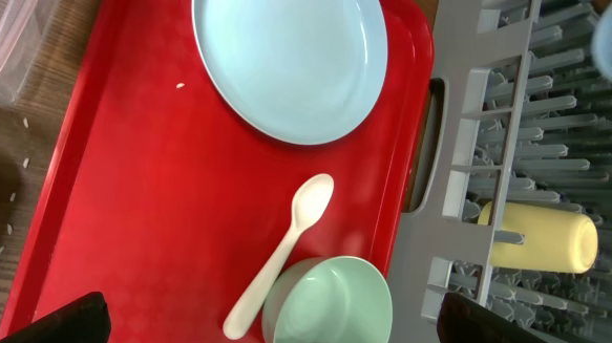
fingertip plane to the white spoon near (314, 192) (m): 0.197
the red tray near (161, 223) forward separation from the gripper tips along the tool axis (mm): 143
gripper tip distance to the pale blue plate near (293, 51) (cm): 25.1
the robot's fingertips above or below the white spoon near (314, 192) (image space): below
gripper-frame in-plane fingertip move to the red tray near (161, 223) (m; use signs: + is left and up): (+0.085, -0.061)
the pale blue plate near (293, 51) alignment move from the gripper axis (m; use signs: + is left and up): (-0.015, +0.050)
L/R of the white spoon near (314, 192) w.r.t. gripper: right
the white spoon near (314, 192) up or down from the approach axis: down
